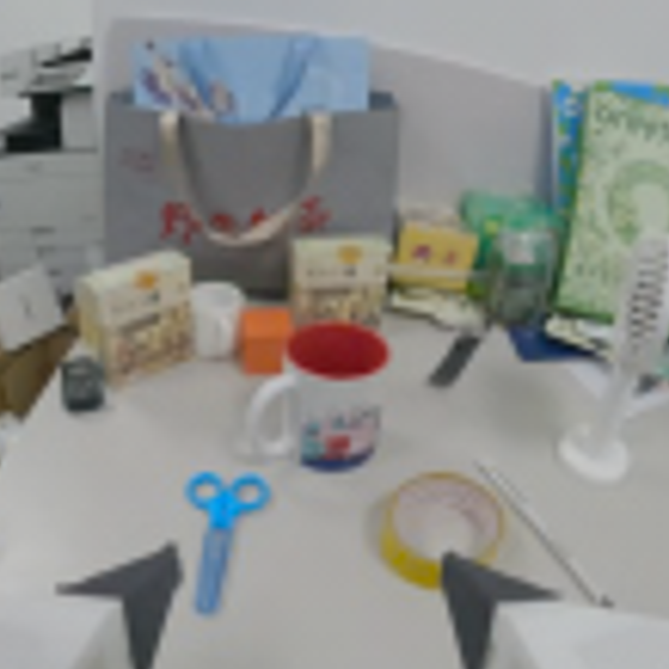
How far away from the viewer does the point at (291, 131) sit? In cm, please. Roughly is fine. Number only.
50
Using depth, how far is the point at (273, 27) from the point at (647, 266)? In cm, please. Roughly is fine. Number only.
51
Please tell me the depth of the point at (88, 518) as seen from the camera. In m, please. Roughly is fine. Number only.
0.36
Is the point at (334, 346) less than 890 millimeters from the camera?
Yes.
